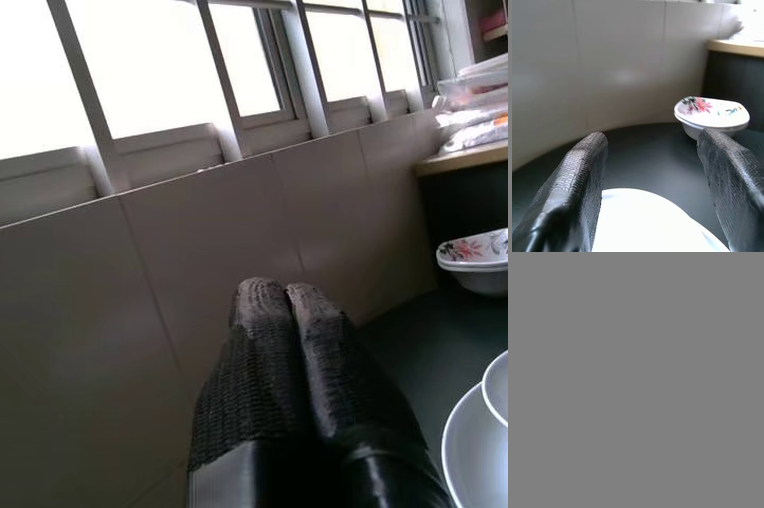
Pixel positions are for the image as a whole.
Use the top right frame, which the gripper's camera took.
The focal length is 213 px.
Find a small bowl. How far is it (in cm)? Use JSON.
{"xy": [712, 114], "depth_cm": 43.6}
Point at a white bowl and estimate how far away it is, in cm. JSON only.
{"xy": [645, 215], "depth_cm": 19.8}
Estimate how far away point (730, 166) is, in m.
0.069
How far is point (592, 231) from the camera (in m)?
0.071
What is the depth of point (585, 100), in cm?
40.5
